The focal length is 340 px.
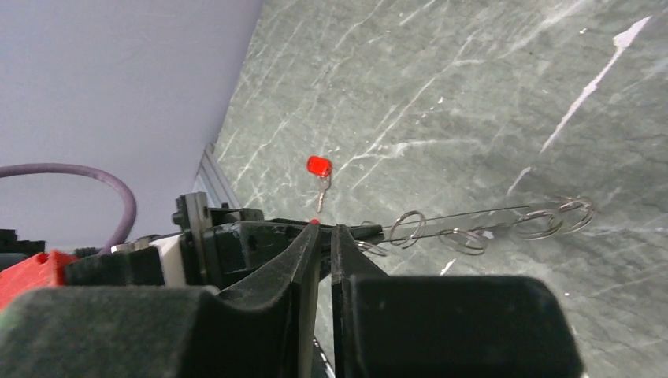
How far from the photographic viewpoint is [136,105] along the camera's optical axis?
582 mm

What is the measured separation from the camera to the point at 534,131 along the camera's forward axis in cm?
25.9

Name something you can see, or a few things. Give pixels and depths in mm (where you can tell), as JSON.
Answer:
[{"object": "keyring", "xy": [465, 242]}, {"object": "red-tagged key", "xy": [319, 167], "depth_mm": 439}]

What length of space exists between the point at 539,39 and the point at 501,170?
0.10m

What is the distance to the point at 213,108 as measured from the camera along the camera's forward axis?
2.172 ft

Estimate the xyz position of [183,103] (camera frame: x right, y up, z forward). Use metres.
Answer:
(-0.288, 0.154, 0.625)

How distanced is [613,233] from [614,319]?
55 millimetres

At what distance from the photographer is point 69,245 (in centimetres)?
66.4

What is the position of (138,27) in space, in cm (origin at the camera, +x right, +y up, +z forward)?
(-30.8, 24.3, 51.6)

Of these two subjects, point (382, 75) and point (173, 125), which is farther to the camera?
point (173, 125)

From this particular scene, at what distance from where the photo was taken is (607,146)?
226 mm

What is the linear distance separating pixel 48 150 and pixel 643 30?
2.450ft

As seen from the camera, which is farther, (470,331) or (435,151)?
(435,151)

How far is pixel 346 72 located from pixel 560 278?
307 mm

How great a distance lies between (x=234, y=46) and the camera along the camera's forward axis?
0.61m

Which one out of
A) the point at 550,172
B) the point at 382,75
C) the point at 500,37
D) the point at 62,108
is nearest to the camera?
the point at 550,172

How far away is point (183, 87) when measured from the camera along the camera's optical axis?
606mm

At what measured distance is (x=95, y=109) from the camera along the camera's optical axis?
551 millimetres
